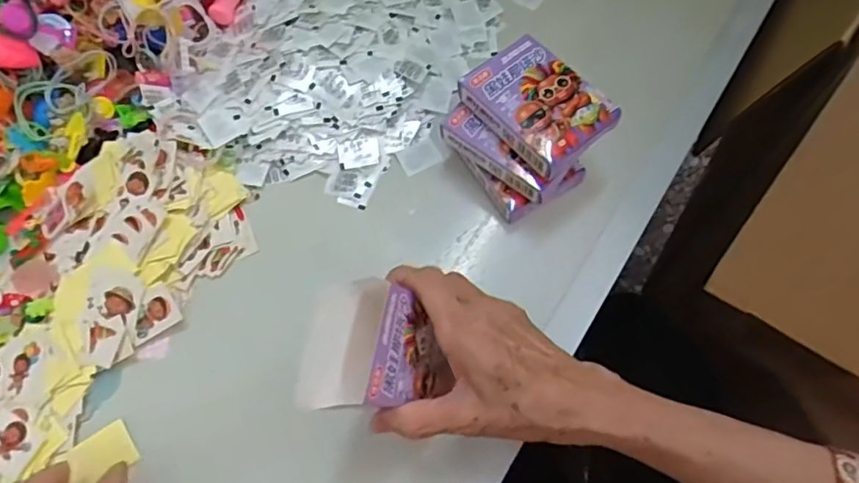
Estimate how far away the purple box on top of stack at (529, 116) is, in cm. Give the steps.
Edges: (491, 57), (587, 148)
Actual size ≈ 9.2 cm
Size in pixels = √((587 − 491)² + (148 − 57)²) = 132 px
Focal length ≈ 580 px
Distance = focal length × actual size ÷ size in pixels = 580 × 9.2 ÷ 132 = 40.4 cm
